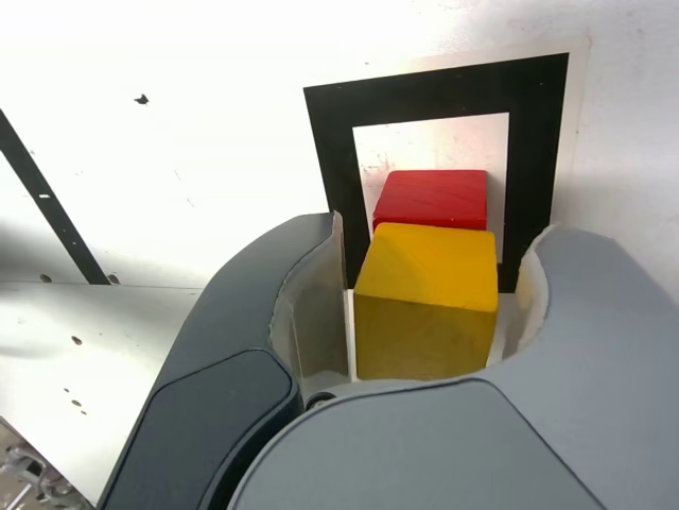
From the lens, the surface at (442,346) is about 5 inches away.
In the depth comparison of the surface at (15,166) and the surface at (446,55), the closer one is the surface at (446,55).
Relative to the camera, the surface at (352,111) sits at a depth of 7 inches.
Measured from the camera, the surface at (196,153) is 8 inches away.
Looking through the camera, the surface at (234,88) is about 7 inches away.
